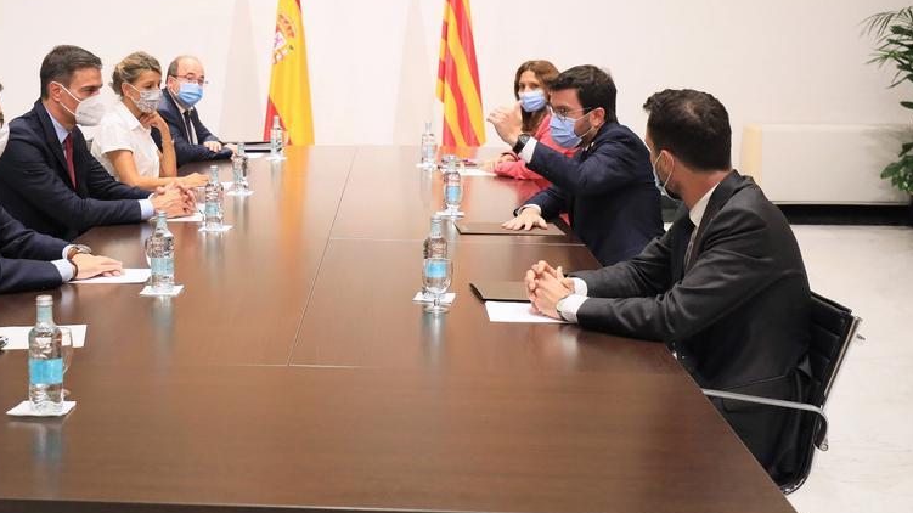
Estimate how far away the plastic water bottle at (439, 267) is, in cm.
348.4
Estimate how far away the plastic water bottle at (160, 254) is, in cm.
365.0
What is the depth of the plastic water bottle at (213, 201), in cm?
486.3
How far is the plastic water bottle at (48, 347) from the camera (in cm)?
252.3
